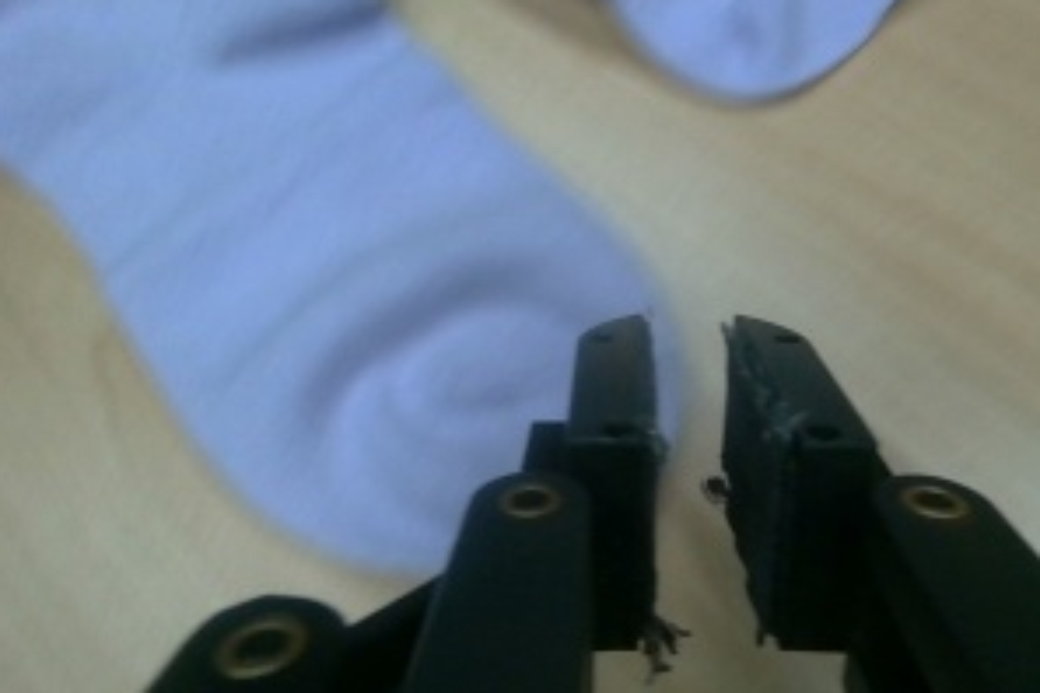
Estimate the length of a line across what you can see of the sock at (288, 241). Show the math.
Actual span: about 8.0 cm
Endpoints: (145, 356), (466, 101)
Span in pixels = sqrt((466 - 145)^2 + (356 - 101)^2) = 410 px
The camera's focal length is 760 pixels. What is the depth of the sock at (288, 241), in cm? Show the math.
Distance = focal length * actual span / span in pixels = 760 * 8.0 / 410 = 14.8 cm
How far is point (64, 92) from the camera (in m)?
0.162
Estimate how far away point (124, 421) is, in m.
0.136
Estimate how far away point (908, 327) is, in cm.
14.1
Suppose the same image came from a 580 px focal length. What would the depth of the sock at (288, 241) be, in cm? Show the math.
Distance = focal length * actual span / span in pixels = 580 * 8.0 / 410 = 11.3 cm
